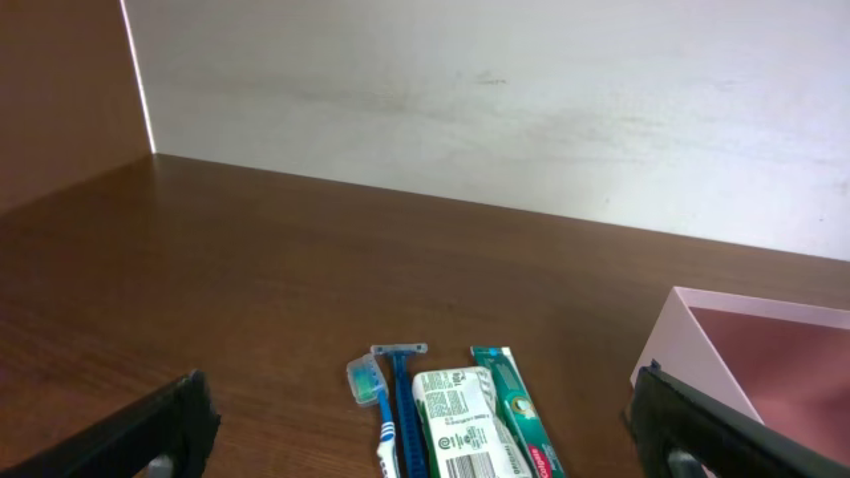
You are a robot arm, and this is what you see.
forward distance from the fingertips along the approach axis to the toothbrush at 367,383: 164 mm
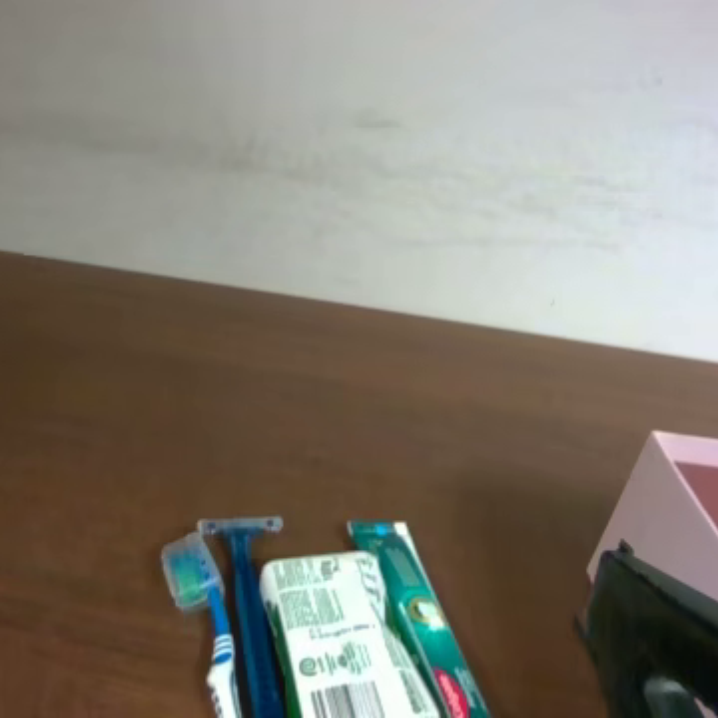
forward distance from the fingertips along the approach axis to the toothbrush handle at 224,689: 106 mm
